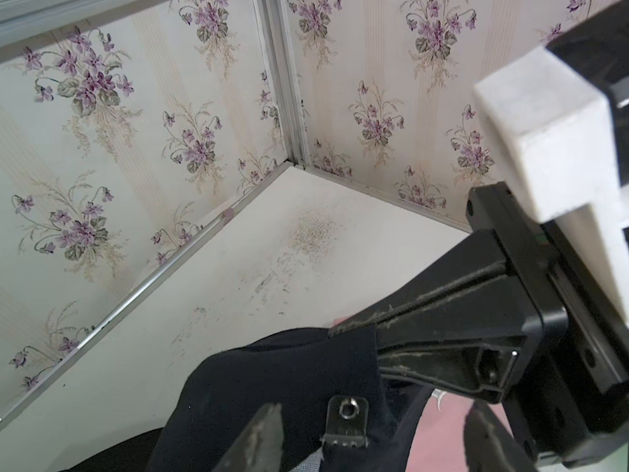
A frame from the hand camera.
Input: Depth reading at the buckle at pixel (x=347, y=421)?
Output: The buckle at pixel (x=347, y=421) has a depth from the camera of 129 mm.
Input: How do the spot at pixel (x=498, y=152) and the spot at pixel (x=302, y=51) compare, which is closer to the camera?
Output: Between the spot at pixel (x=498, y=152) and the spot at pixel (x=302, y=51), the one more in the foreground is the spot at pixel (x=498, y=152).
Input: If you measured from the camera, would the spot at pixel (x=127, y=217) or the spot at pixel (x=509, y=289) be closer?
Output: Of the spot at pixel (x=127, y=217) and the spot at pixel (x=509, y=289), the one in front from the camera's view is the spot at pixel (x=509, y=289).
